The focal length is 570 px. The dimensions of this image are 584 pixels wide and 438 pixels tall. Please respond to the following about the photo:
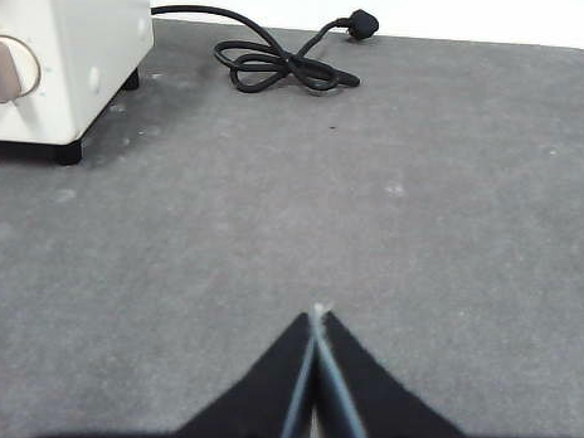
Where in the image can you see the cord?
[277, 59]

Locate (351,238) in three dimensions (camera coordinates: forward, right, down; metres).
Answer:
(0.362, 0.038, 0.013)

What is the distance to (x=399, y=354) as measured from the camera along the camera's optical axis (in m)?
0.283

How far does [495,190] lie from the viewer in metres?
0.423

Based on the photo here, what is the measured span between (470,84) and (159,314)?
45.1 cm

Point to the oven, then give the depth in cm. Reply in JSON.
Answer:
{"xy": [25, 22], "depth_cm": 33.7}

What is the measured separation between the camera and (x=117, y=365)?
0.885 ft

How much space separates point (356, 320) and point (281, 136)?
22.1cm

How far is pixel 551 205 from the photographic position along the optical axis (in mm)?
408

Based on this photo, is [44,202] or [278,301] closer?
[278,301]

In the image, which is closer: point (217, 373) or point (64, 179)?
point (217, 373)

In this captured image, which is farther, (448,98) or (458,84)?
(458,84)

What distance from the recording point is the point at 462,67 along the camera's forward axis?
658 mm

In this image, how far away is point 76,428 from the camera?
0.242m

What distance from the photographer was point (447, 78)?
62.0cm

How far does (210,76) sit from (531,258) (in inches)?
14.55

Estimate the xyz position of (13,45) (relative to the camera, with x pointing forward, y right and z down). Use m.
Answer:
(0.345, -0.164, -0.102)

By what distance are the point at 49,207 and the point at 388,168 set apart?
24.3 centimetres

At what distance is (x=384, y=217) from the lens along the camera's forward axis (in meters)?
0.386
